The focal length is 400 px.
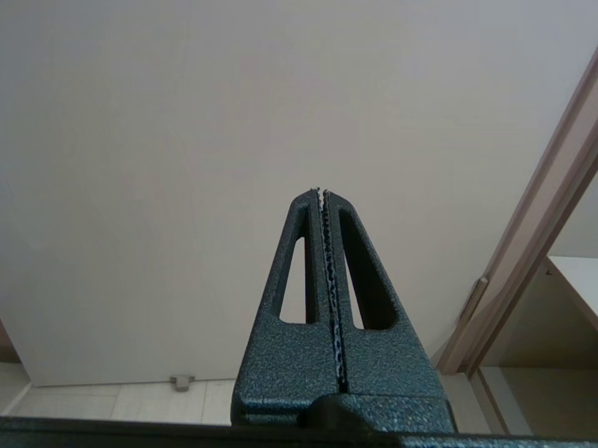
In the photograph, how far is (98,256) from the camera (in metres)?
0.67

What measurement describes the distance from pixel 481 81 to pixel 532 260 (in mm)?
358

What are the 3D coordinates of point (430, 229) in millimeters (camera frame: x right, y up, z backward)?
(224, -11, -700)

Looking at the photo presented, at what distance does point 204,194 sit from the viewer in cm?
61.6

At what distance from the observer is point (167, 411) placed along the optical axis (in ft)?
2.69

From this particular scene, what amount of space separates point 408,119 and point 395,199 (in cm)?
13.5

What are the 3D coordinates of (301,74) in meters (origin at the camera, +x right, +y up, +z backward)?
(0.000, 0.196, -0.524)

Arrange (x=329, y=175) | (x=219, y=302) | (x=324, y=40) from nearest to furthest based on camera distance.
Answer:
(x=324, y=40) < (x=329, y=175) < (x=219, y=302)

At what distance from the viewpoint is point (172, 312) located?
0.76m

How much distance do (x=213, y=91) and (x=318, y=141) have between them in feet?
0.53

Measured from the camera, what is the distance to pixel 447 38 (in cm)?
51.7

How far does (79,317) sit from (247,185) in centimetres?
44.3

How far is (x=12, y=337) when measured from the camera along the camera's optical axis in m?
0.75

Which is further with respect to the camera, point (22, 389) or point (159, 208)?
point (22, 389)

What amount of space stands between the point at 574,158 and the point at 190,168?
22.88 inches

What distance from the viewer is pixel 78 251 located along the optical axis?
2.154 ft

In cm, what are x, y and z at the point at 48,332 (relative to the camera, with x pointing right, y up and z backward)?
(-50.6, -21.8, -76.5)

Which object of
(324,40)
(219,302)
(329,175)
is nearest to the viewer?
(324,40)

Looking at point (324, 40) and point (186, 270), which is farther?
point (186, 270)

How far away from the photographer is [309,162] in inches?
23.66

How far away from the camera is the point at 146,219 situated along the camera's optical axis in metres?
0.63

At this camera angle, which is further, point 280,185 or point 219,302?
point 219,302

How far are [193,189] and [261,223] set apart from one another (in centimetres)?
12.3
